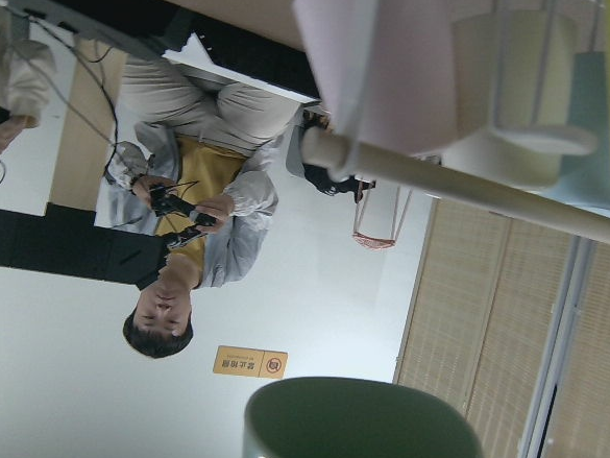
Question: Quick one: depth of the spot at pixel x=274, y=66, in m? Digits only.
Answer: 0.586

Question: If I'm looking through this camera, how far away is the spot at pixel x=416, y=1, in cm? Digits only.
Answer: 20.5

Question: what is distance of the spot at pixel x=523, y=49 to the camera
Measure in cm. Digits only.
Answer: 22.7

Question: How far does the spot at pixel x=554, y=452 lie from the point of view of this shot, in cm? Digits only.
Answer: 92.6

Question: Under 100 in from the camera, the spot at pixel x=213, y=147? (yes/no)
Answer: yes

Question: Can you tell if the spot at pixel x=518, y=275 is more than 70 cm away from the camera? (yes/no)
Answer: yes

